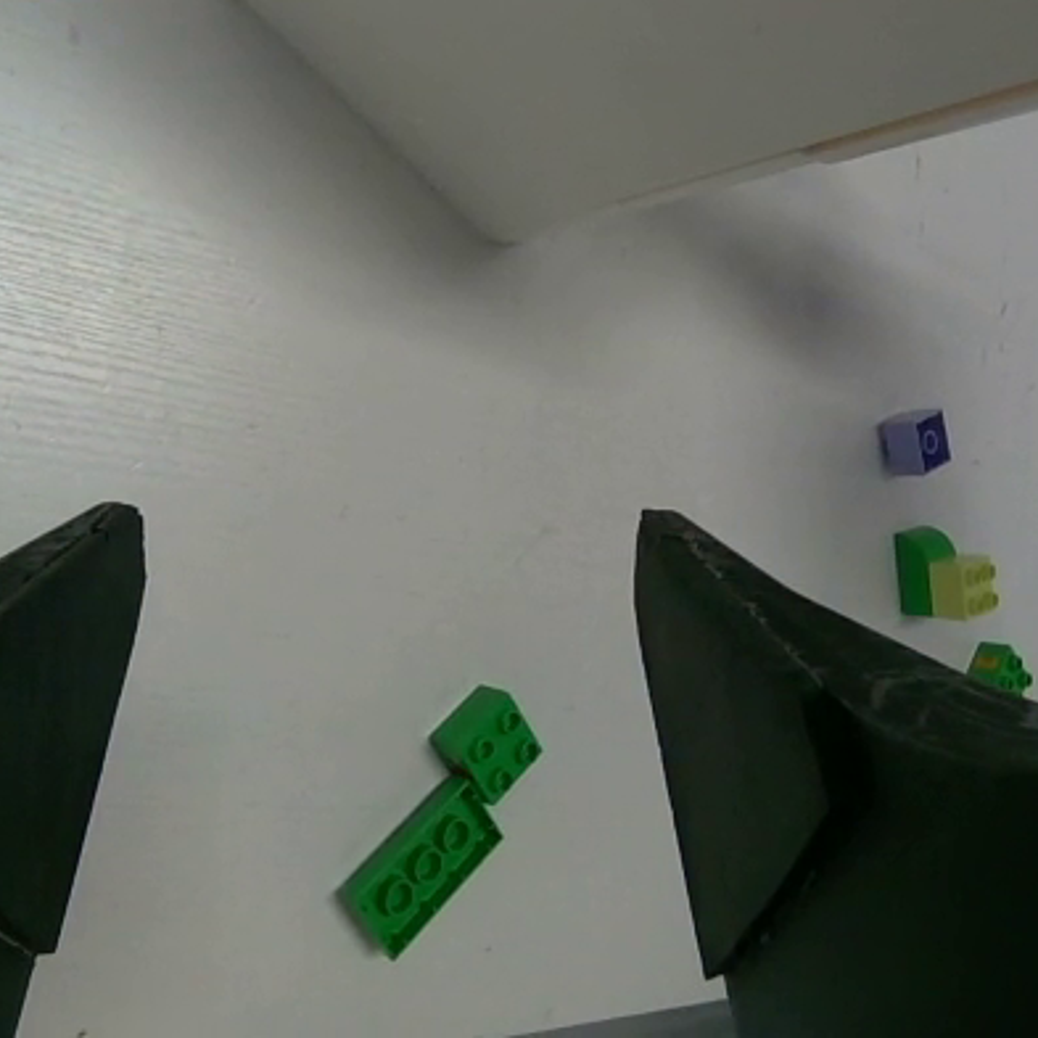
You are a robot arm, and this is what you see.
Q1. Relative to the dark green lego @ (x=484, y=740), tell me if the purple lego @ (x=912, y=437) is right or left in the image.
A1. right

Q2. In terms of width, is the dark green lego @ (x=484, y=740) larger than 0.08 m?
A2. no

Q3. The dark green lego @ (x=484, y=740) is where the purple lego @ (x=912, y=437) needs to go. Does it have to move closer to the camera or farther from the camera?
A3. closer

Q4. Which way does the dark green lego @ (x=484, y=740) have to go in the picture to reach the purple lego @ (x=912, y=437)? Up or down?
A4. up

